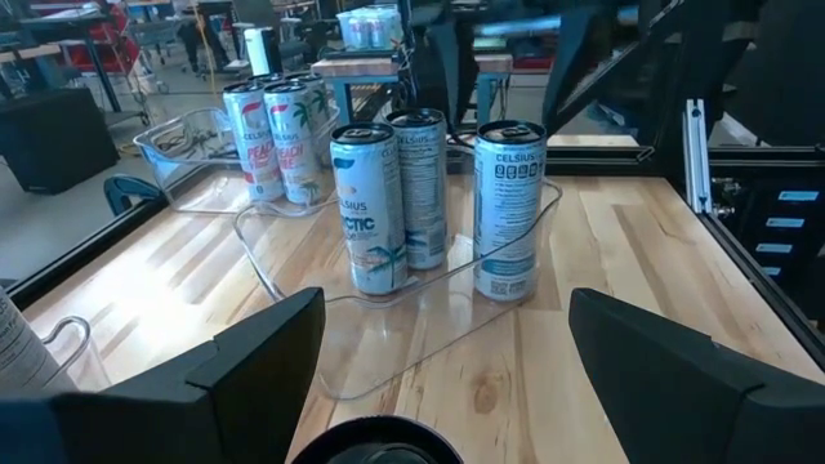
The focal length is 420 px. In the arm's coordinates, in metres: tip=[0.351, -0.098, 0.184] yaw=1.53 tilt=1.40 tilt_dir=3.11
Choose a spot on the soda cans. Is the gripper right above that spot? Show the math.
Soda cans: pixel (387, 206)
Going straight down, the gripper lands: below the image
Offset right in the image ≈ -0.041 m
Offset up in the image ≈ 0.249 m
Image right, in the arm's axes = (cos(yaw), sin(yaw)) = (cos(1.53), sin(1.53)) = (0.041, 0.999)
Image up, in the arm's axes = (-sin(yaw), cos(yaw)) = (-0.999, 0.041)
Move = offset right × image right + offset up × image up = -0.041 × (0.041, 0.999) + 0.249 × (-0.999, 0.041) = (-0.250, -0.031) m
Goal = tip + move = (0.351, -0.098) + (-0.250, -0.031) = (0.101, -0.129) m
Distance to move = √((-0.250)² + (-0.031)²) = 0.252 m
Lined up (within 0.02 m)? 0.252 ≥ 0.02, so no
